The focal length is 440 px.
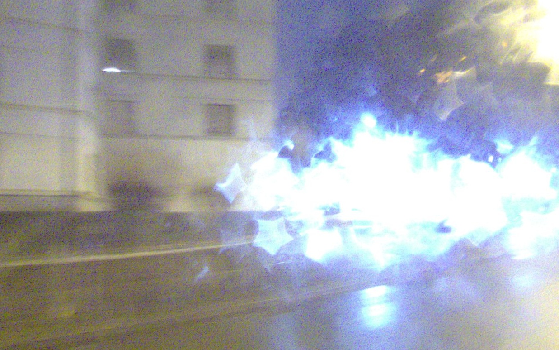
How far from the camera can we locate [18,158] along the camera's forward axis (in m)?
15.4

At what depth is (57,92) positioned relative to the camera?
16.4 metres

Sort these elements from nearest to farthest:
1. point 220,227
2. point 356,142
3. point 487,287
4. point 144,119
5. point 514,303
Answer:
point 514,303 → point 487,287 → point 220,227 → point 144,119 → point 356,142

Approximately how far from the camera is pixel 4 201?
49.3 ft

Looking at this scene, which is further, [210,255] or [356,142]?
[356,142]

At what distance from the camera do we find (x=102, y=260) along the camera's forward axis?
1056cm

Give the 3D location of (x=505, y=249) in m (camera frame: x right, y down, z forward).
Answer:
(6.47, 2.09, 13.34)

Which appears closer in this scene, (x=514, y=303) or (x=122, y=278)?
(x=514, y=303)

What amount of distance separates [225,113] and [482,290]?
59.2 ft

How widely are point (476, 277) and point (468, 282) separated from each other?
672 millimetres

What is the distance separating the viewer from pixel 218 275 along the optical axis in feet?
27.3

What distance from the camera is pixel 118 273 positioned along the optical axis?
8836mm

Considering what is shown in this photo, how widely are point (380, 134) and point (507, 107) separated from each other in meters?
16.4

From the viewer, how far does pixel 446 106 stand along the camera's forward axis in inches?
1308

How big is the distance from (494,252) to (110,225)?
1066 cm

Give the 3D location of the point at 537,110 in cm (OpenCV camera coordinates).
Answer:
(1739, -414, 3212)

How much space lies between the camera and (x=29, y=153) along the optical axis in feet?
51.4

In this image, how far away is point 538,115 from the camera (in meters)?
32.2

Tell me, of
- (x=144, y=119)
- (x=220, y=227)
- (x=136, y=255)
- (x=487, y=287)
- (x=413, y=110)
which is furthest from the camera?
(x=413, y=110)

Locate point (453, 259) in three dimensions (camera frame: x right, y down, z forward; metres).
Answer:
(4.28, 2.03, 11.38)

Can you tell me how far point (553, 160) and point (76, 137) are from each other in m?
36.4

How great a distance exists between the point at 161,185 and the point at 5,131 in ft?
20.1

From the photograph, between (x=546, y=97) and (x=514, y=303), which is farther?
(x=546, y=97)
